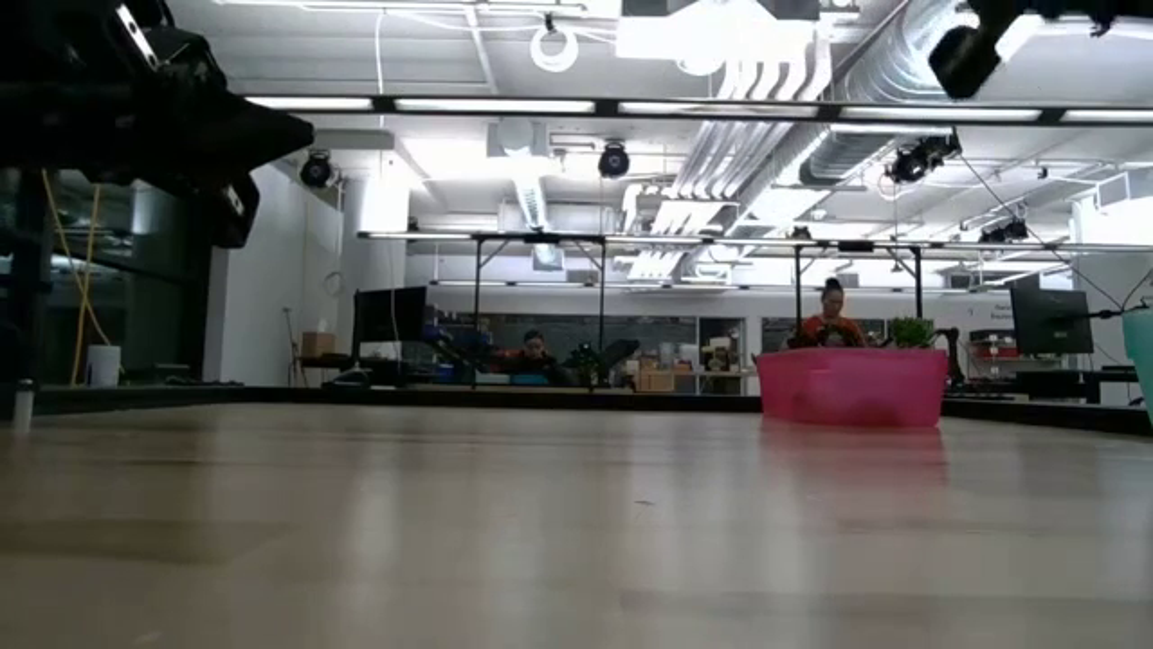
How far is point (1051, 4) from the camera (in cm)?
38.8
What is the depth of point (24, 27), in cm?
36.5
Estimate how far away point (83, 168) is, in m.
0.381
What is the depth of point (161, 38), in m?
0.401
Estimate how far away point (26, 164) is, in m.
0.380
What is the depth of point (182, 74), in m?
0.368
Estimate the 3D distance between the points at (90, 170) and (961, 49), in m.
0.618
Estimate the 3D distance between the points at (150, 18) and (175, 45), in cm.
4.9
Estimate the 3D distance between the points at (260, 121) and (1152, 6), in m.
0.603
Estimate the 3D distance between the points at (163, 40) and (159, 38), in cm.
0.3
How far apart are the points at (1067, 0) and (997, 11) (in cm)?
4.4
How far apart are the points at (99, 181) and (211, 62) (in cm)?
11.6
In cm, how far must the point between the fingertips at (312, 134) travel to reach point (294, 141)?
1.3
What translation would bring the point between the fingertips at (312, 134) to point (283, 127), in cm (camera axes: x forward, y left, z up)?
-1.1, 1.4, 0.1
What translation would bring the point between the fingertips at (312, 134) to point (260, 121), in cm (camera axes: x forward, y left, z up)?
-1.5, 2.7, 0.3
